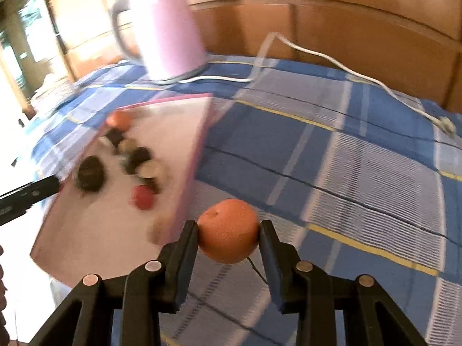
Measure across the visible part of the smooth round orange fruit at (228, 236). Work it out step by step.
Actual size ~ 3.8 cm
Edge pixels: (226, 199), (230, 263)
Size in pixels = sqrt((230 - 226)**2 + (263 - 199)**2) = 64 px
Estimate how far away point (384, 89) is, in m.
0.31
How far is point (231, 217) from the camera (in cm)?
11.6
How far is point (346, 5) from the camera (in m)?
0.29
